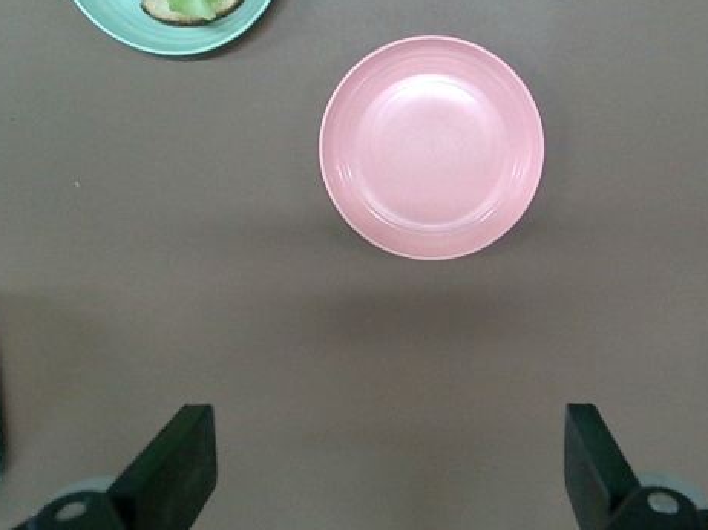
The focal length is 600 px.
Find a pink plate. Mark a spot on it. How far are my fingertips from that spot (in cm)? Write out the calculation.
Where the fingertips would meet: pixel (392, 418), depth ~ 16.4 cm
Pink plate: pixel (432, 132), depth ~ 53.4 cm
Ahead = object depth - fingertip depth = 53.4 - 16.4 = 37.0 cm
Right of the fingertips ~ 1.4 cm
Down from the fingertips ~ -11.7 cm
Straight-line distance = sqrt(ahead**2 + right**2 + down**2) = sqrt(37.0**2 + 1.4**2 + (-11.7)**2) = 38.8 cm
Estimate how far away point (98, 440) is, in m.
0.584
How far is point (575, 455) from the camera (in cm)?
13.9
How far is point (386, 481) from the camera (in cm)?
59.2
